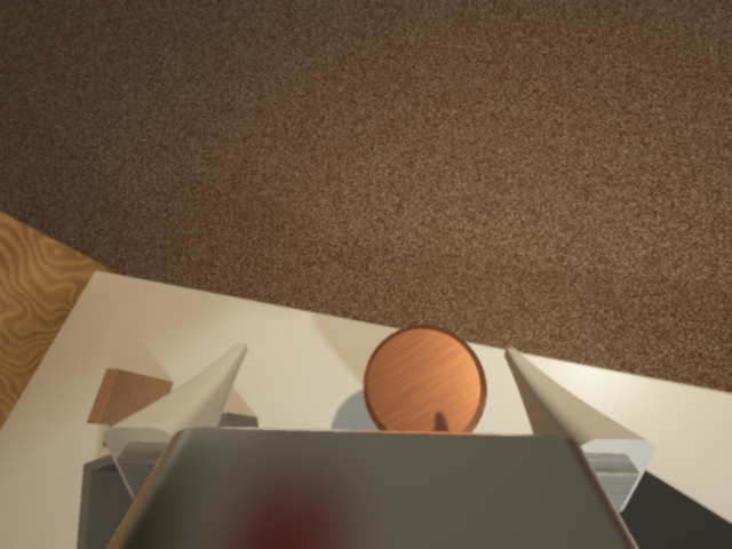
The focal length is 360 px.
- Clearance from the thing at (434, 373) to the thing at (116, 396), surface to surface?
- 23 cm
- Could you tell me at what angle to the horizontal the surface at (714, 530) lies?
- 0°
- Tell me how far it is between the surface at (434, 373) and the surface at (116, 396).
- 28 cm
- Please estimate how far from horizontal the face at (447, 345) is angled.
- 0°
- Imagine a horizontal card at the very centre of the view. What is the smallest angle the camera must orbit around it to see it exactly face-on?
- 29°
